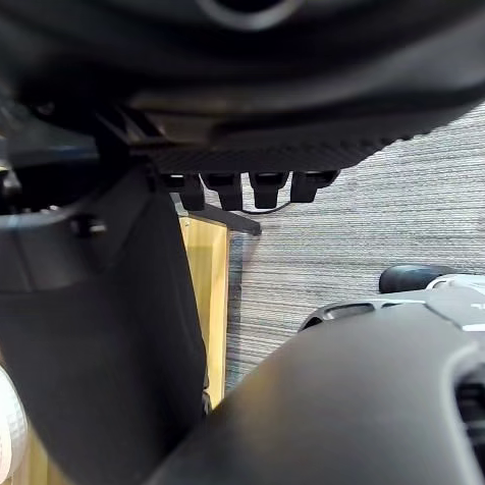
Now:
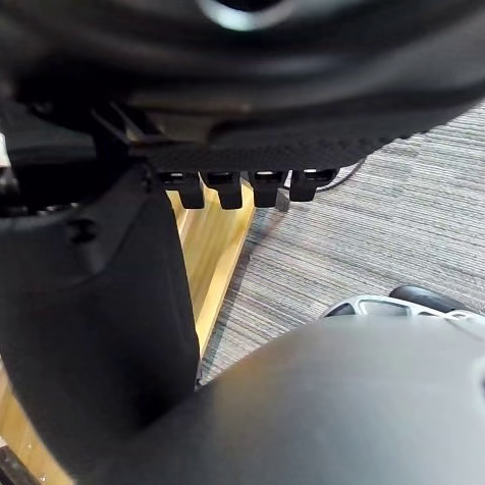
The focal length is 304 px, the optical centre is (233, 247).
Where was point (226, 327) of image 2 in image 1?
[241, 362]
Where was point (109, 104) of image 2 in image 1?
on the gripper
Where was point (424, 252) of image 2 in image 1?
[396, 230]
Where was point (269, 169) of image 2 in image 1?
on the gripper
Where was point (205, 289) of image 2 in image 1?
[207, 331]
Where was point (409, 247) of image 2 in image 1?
[381, 230]
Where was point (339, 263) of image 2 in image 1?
[325, 265]
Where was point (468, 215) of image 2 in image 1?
[422, 185]
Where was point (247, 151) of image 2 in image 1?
on the gripper
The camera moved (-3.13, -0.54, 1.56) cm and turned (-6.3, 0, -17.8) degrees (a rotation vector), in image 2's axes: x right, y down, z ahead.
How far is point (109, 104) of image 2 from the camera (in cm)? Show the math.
Match in image 1: it moves with the camera, so can't triangulate
Estimated depth ≈ 4.8 cm
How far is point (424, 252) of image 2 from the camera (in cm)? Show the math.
Match in image 1: (396, 230)
Lens distortion: small
Without the rotation = (396, 230) rotated by (6.3, 0, 17.8) degrees = (399, 248)
Disparity in x = 399 − 424 = -25 px
Pixels from centre = 399 − 233 = 166 px
Depth = (focal length × move right − pixels from centre × move ahead) ÷ disparity = (304 × (-3.13) − 166 × 1.56) ÷ (-25) = (-951.52 − 258.96) ÷ (-25) = -1210.48 ÷ (-25) = 48.4 cm
